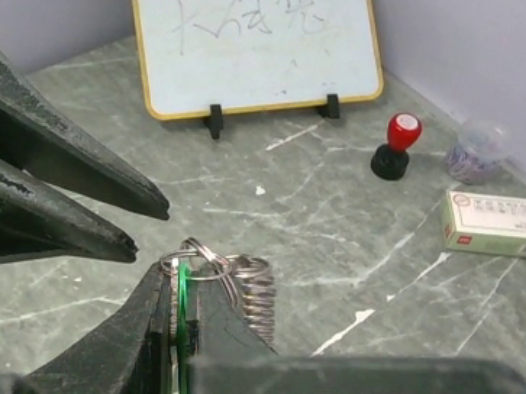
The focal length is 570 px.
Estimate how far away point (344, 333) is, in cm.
53.9
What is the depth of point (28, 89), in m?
0.165
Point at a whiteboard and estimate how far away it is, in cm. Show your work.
Position in the image: (255, 21)
Endpoints: (136, 47), (373, 16)
Size in the image = √((373 - 136)² + (47 - 16)²) = 239 px
Real size ≈ 30.2 cm
Distance = focal length · real size / size in the image = 570 · 30.2 / 239 = 72.0 cm
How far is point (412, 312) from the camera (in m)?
0.556
